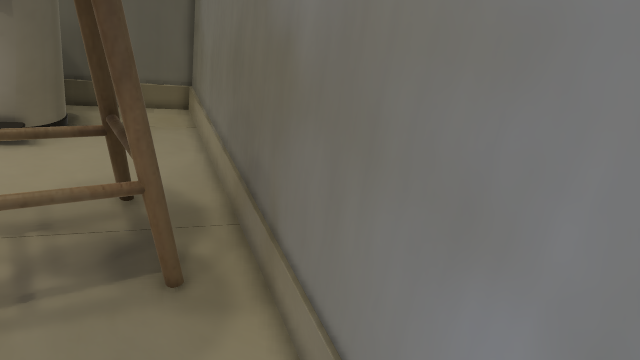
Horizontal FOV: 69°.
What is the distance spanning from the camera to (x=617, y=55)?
0.725 feet

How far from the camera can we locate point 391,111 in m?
0.407

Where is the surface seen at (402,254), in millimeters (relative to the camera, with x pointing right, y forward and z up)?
(70, 396, -63)

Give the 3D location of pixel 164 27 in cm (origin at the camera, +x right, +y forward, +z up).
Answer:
(-48.4, 145.2, 47.5)

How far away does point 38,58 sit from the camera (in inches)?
44.00

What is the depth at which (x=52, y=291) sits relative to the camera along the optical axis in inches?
25.99

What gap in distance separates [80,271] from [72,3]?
3.168 feet

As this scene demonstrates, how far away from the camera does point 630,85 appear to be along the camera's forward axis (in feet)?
0.707

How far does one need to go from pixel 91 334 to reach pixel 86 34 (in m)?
0.450

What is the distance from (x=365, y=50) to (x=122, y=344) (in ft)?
1.526

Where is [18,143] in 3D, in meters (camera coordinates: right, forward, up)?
(-0.722, 1.116, 0.087)

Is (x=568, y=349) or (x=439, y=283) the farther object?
(x=439, y=283)

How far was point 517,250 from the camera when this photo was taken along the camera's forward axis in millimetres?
280

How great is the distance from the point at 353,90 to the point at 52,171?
81.4 cm

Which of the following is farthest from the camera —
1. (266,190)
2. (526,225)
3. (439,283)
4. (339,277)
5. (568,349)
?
(266,190)

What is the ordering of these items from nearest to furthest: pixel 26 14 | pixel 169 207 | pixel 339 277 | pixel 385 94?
pixel 385 94 → pixel 339 277 → pixel 169 207 → pixel 26 14

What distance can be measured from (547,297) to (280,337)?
448mm

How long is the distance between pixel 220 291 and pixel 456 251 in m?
0.472

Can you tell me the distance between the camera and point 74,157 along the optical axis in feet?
3.570

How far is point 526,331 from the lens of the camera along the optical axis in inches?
10.81

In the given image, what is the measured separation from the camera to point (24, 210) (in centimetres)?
84.6

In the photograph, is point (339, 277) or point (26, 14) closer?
point (339, 277)

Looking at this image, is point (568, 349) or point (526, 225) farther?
point (526, 225)
